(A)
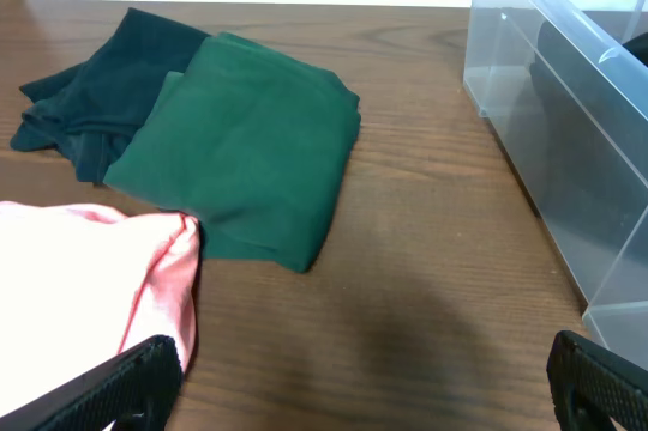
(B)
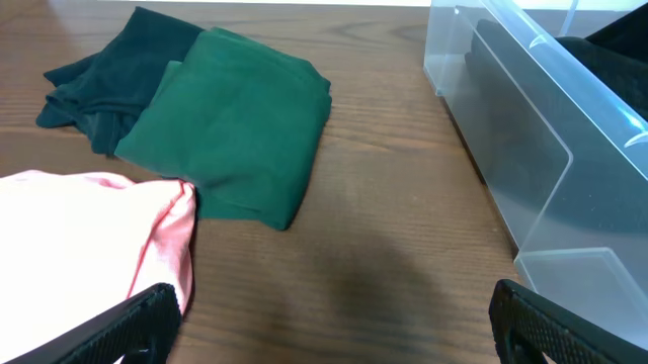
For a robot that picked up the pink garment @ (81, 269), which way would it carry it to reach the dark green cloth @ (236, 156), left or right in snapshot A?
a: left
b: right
b
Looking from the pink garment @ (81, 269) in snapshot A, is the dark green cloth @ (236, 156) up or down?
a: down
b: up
b
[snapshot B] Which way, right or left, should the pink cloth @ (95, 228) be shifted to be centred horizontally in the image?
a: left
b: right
b
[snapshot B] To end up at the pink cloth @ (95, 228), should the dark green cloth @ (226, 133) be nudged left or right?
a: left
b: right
a
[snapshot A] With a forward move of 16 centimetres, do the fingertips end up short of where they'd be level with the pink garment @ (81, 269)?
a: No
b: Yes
a
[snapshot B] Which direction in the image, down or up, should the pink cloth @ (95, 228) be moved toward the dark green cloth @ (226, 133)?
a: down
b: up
b
